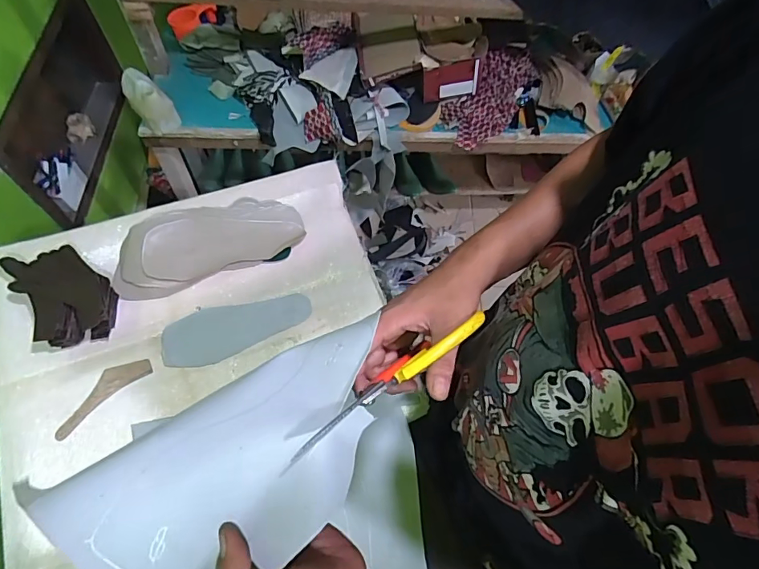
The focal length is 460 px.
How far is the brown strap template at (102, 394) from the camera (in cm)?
69.4
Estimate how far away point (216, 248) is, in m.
0.786
